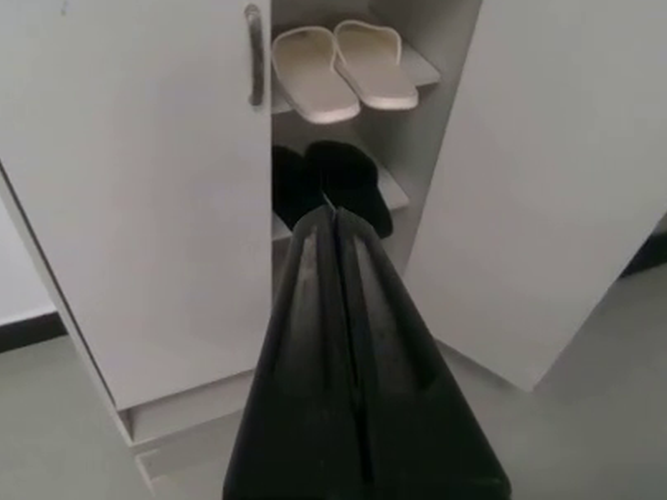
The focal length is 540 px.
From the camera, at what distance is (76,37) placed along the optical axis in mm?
421

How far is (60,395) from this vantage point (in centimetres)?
102.0

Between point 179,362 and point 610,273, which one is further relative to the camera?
point 179,362

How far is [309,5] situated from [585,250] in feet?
1.738

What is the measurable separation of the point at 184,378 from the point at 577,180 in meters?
0.637

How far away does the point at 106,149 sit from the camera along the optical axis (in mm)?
506

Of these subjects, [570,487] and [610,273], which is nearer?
[610,273]

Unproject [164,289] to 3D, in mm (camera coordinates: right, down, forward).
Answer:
(-221, 51, 689)

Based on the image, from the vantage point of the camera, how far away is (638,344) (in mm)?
1260

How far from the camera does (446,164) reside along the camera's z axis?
76.1 centimetres

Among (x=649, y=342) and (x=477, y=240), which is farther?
(x=649, y=342)

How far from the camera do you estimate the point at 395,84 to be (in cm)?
67.1

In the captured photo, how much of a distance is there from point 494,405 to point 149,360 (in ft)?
2.307

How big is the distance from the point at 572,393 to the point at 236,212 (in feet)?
2.848

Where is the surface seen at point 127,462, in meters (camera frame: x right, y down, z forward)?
(-0.378, 0.391, 0.963)

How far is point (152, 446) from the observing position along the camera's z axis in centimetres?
98.7

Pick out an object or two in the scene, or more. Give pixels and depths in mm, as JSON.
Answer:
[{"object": "black slippers", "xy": [331, 185], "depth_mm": 882}]

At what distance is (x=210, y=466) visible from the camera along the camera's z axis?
978mm
